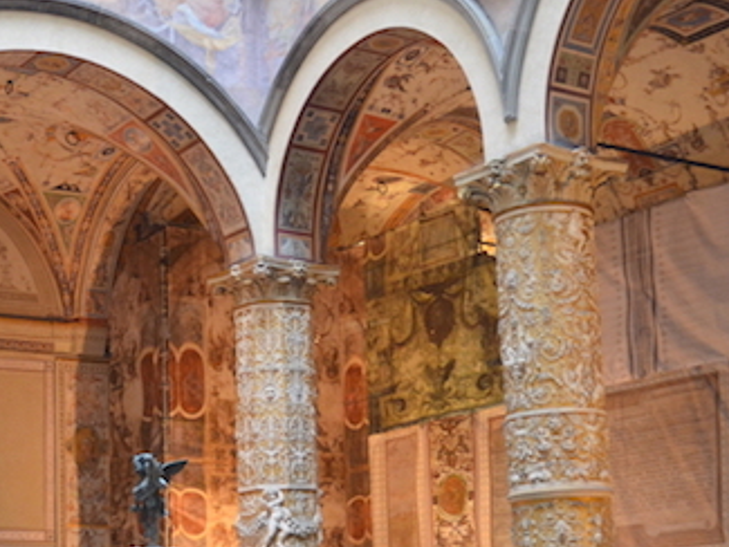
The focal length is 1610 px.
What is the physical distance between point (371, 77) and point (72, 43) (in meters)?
2.85

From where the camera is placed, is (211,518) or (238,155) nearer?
(238,155)

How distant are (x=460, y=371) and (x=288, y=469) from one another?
162 inches

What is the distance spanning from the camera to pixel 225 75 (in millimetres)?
15960

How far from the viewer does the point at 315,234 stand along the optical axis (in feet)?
52.1

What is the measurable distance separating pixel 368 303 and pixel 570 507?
837cm

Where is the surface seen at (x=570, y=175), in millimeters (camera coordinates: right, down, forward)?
(1624, -765, 13002)

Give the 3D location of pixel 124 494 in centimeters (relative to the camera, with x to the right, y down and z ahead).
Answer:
(-288, 266, 1907)

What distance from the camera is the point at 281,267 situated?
51.1 feet

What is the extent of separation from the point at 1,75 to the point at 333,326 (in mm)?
6085

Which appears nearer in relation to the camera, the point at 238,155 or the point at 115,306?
the point at 238,155

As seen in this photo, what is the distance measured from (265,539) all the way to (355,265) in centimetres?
634

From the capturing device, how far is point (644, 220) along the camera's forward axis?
17063 millimetres

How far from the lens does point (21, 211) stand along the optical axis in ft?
62.7

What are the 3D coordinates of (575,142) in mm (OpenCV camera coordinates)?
(1687, -1049, 13246)

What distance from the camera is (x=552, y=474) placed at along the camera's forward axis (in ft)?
41.1

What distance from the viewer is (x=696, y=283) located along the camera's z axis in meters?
16.4

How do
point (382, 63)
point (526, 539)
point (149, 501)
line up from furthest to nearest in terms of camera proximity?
point (382, 63) → point (526, 539) → point (149, 501)

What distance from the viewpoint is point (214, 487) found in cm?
1929

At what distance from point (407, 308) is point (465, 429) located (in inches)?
74.0

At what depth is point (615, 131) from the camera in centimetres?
1723

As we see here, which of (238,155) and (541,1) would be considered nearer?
(541,1)

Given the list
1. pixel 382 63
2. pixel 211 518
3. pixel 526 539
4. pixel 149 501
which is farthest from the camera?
pixel 211 518
